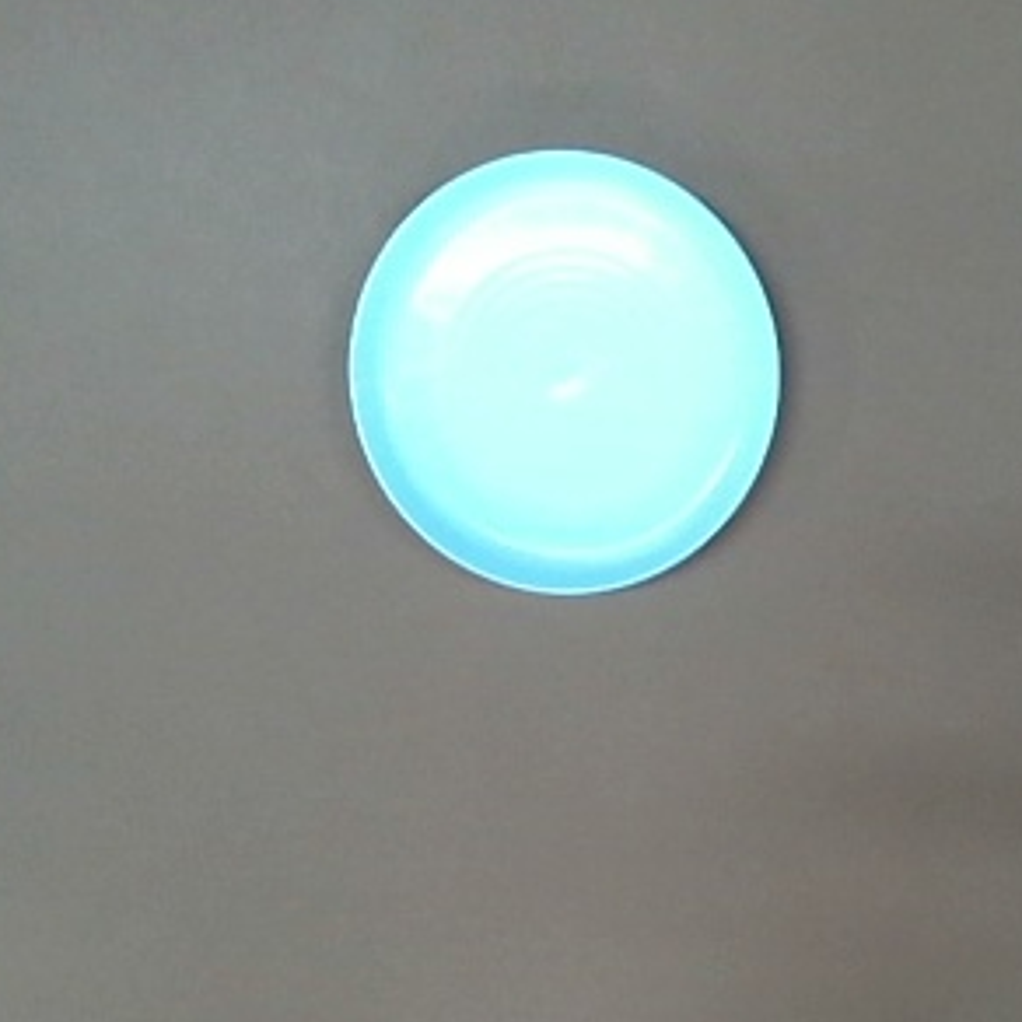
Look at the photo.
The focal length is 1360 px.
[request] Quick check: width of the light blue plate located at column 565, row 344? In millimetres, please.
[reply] ~184 millimetres.
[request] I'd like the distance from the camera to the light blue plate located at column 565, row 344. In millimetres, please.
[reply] ~586 millimetres.
